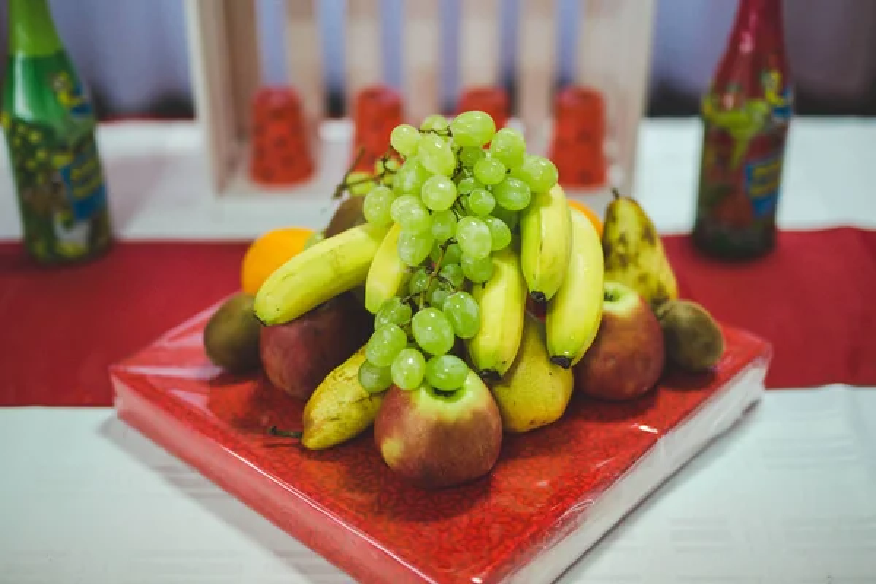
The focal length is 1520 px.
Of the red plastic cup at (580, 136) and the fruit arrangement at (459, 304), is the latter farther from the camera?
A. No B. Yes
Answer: A
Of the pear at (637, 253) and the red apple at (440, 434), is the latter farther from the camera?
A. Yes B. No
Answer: B
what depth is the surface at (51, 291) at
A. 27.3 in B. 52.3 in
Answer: B
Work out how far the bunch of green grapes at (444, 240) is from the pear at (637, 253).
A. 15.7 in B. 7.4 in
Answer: B
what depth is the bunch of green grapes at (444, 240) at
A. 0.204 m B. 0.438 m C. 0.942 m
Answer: C
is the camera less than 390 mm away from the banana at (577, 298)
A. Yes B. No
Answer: B
